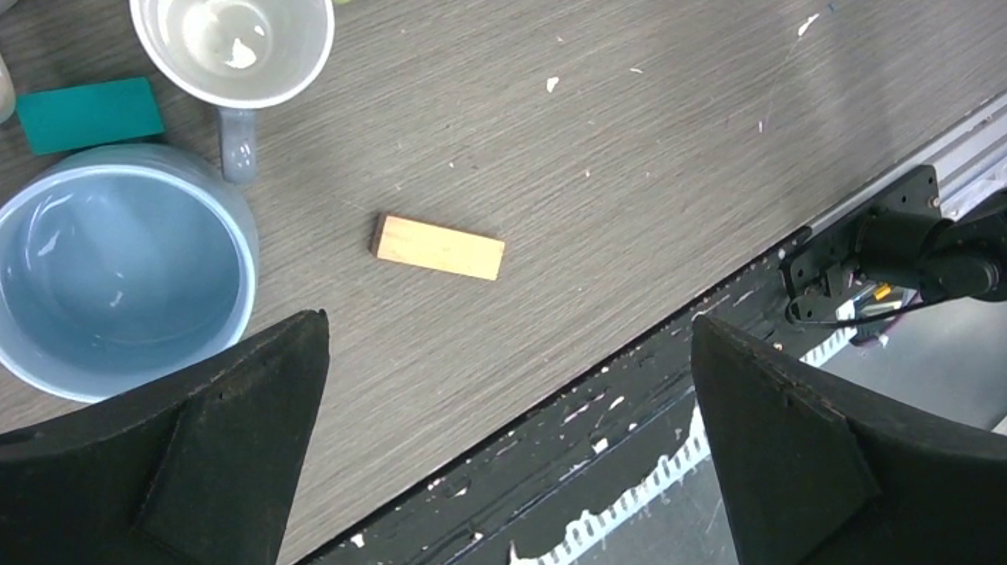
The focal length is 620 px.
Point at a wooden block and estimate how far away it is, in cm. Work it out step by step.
Location: (437, 246)
Opposite edges: (373, 233), (501, 262)
Apparent size = sqrt((501 - 373)^2 + (262 - 233)^2) = 131 px
Real size ≈ 7.8 cm
Distance from the camera = focal length * real size / apparent size = 620 * 7.8 / 131 = 36.9 cm
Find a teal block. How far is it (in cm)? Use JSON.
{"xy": [89, 115], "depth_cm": 25.9}
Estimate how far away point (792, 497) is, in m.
0.09
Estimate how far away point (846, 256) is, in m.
0.53
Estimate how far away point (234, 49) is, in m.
0.29
